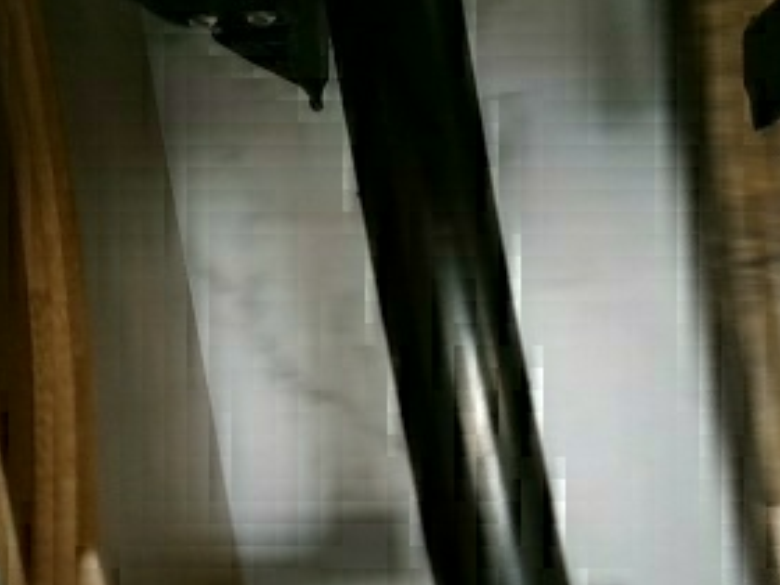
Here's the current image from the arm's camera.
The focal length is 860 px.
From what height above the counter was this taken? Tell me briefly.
The camera is at 21.5 centimeters.
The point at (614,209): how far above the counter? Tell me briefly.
Its height is 0.0 centimeters.
